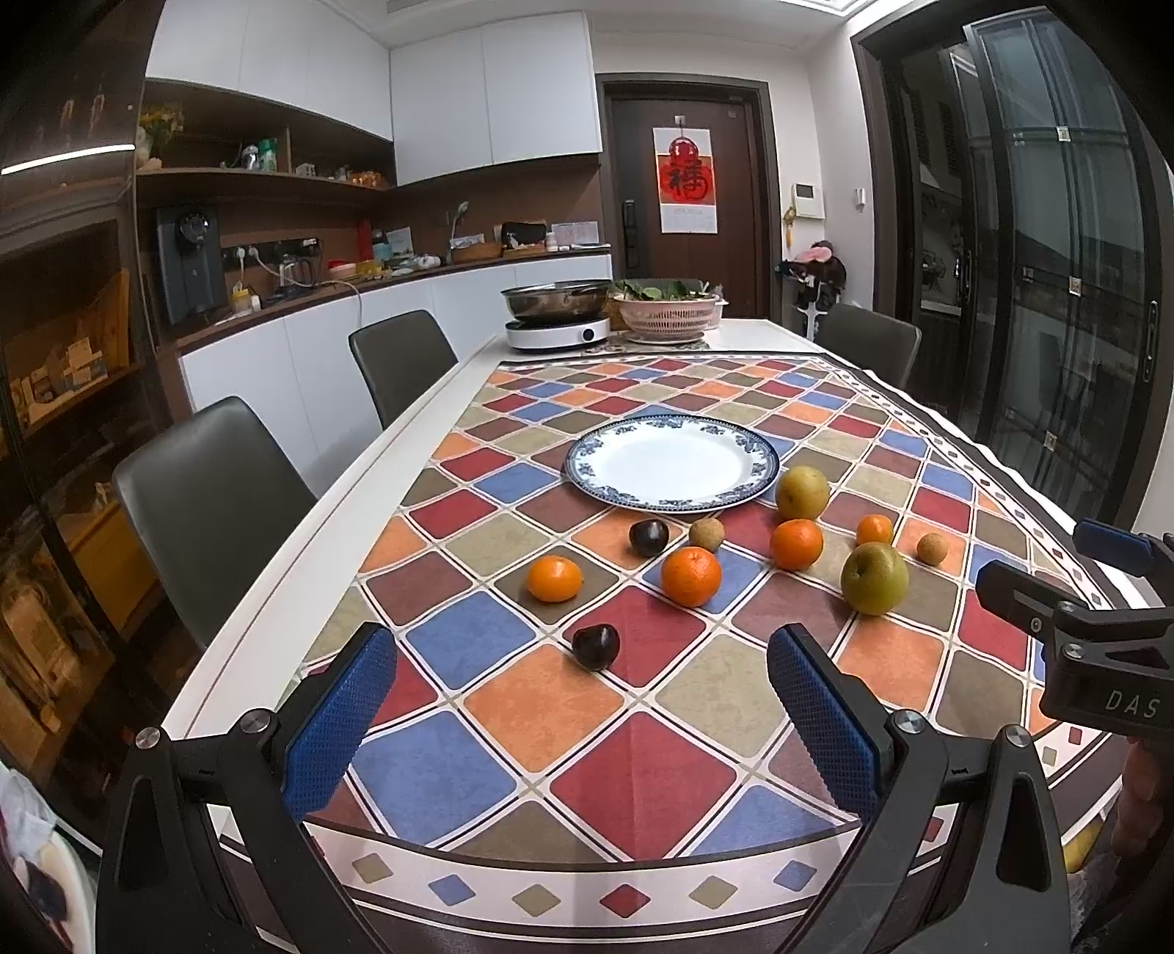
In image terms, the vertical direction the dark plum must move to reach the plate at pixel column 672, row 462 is up.
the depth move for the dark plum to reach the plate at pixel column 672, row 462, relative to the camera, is farther
